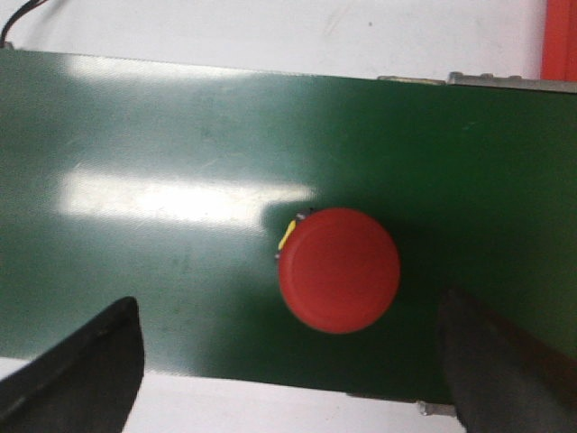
Pixel [560, 202] sits 0.209 metres from the camera.
The camera sees pixel [551, 242] at a depth of 0.209 metres.
Pixel [114, 412] is at a depth of 0.097 metres.
